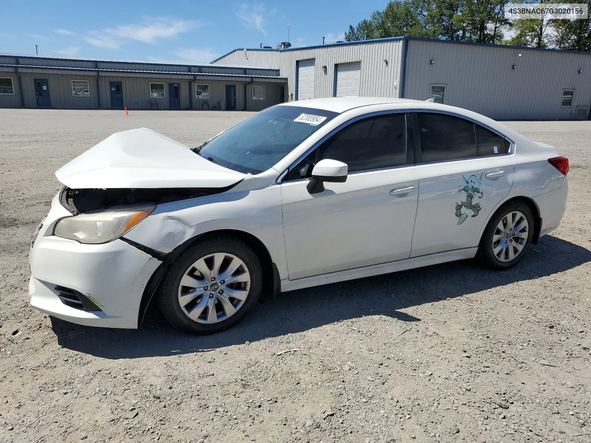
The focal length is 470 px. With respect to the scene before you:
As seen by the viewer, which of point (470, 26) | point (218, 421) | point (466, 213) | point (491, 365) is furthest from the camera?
point (470, 26)

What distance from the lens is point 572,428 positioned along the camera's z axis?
102 inches

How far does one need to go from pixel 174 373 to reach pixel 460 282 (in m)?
2.81

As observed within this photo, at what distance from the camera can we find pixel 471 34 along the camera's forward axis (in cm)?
5831

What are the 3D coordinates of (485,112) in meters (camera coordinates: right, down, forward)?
(12.86, -7.43, 31.73)

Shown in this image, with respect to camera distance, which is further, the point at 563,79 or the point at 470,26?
the point at 470,26

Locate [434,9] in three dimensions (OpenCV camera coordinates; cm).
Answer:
(1809, -2765, 6088)

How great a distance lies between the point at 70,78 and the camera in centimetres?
3647

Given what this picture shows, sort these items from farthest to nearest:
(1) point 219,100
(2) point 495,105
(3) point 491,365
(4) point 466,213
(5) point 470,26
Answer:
(5) point 470,26, (1) point 219,100, (2) point 495,105, (4) point 466,213, (3) point 491,365

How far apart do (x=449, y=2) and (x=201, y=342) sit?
6542 cm

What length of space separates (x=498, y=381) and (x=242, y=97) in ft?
136

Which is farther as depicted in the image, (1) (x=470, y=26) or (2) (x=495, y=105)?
(1) (x=470, y=26)

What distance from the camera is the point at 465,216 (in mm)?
4273

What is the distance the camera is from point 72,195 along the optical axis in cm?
354

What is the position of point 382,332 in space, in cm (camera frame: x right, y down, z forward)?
(66, 85, 355)

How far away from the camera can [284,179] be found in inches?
139

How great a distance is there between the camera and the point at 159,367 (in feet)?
9.97

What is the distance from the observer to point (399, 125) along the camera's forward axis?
4090 mm

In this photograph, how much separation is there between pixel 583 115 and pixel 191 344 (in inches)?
1590

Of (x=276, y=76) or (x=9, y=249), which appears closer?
(x=9, y=249)

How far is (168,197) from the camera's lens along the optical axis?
320 centimetres

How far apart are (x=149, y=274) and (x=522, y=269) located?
374 centimetres

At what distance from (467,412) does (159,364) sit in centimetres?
194
